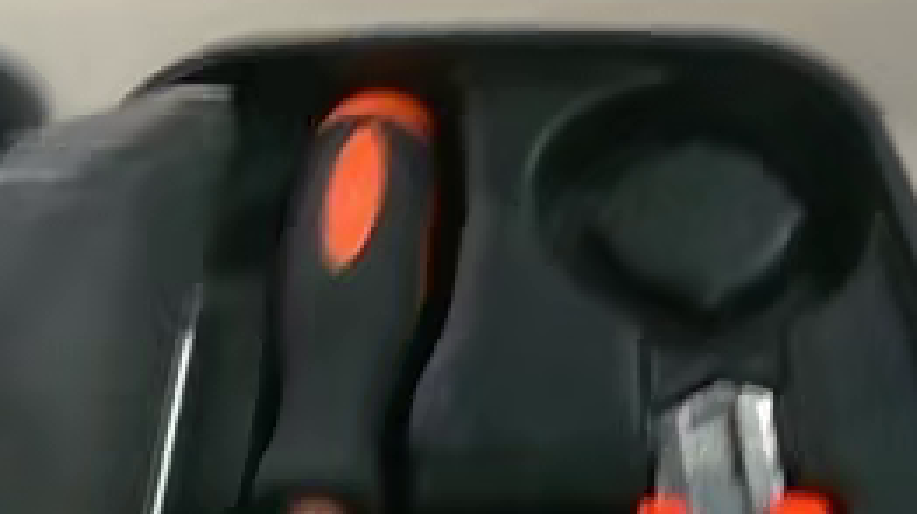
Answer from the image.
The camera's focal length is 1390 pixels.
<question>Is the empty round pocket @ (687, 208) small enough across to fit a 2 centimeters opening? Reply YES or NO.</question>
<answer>NO</answer>
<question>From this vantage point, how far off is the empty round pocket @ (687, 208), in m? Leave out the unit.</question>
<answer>0.238</answer>
